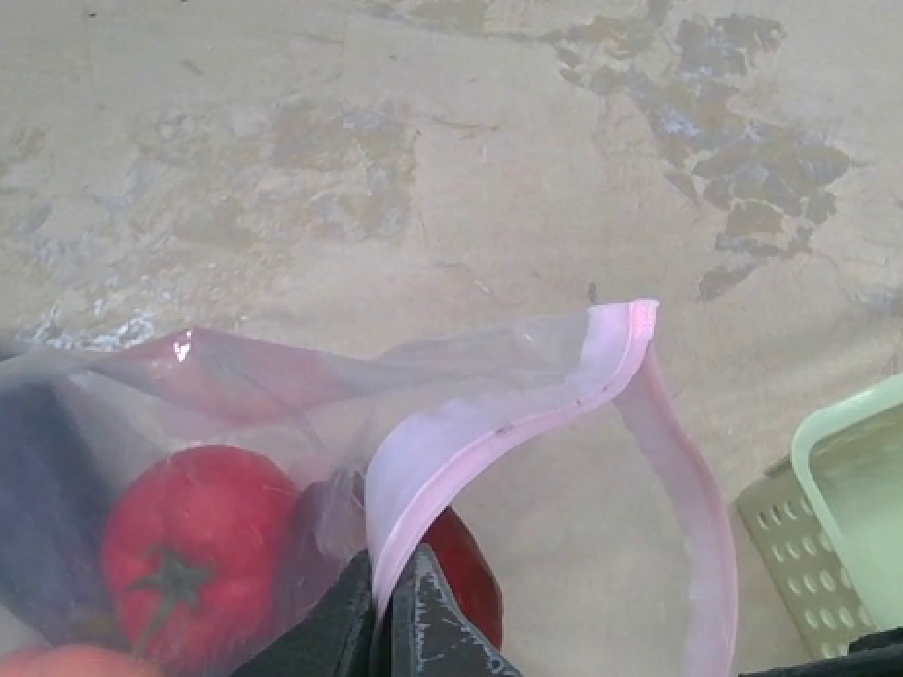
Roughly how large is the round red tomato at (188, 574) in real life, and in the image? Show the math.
Physical span ≈ 7.9 cm
Edge pixels: (164, 669), (221, 447)
Apparent span = √((221 - 164)² + (669 - 447)²) = 229 px
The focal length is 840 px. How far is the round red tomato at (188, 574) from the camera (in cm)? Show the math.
Distance = focal length × physical span / apparent span = 840 × 7.9 / 229 = 29.0 cm
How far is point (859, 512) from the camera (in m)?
0.380
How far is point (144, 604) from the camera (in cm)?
28.8
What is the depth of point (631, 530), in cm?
37.6
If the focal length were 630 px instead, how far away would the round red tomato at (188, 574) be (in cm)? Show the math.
Distance = focal length × physical span / apparent span = 630 × 7.9 / 229 = 21.7 cm
